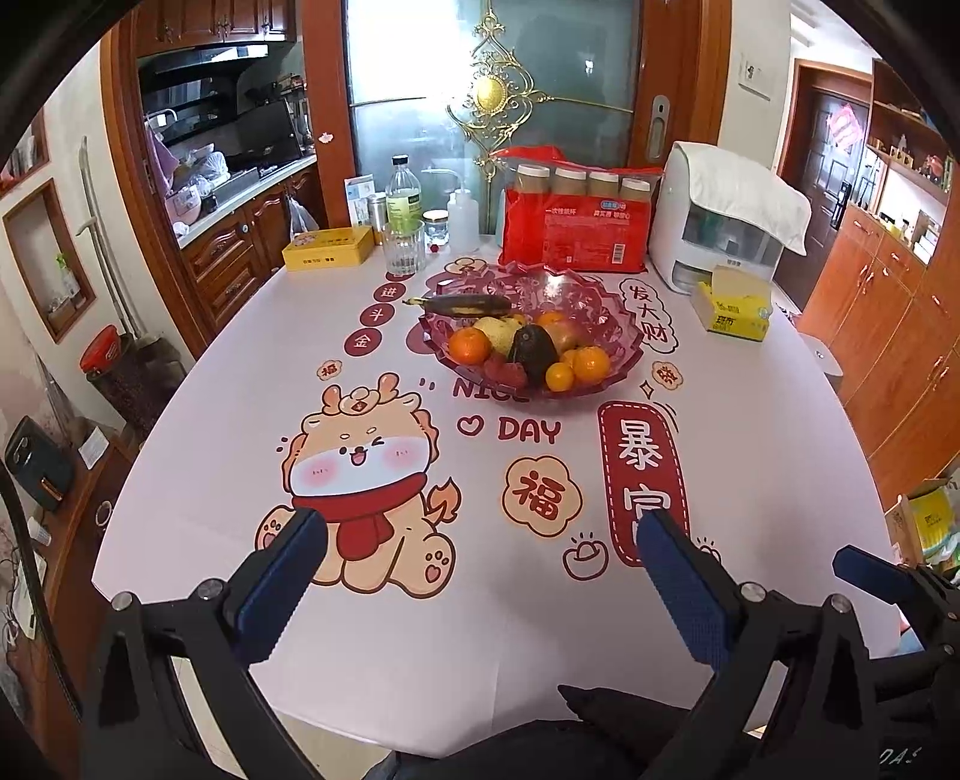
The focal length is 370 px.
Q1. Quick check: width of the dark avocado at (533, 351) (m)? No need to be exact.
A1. Maybe 0.04 m.

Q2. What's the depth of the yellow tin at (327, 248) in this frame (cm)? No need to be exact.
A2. 65 cm from the camera.

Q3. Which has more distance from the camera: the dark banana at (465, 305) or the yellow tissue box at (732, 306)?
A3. The yellow tissue box is deeper.

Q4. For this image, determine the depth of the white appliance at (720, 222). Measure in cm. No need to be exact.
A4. Looks like 50 cm.

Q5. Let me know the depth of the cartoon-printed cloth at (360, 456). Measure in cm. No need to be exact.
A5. The camera is 39 cm from the cartoon-printed cloth at (360, 456).

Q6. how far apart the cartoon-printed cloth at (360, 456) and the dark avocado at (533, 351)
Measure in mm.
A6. About 219 mm.

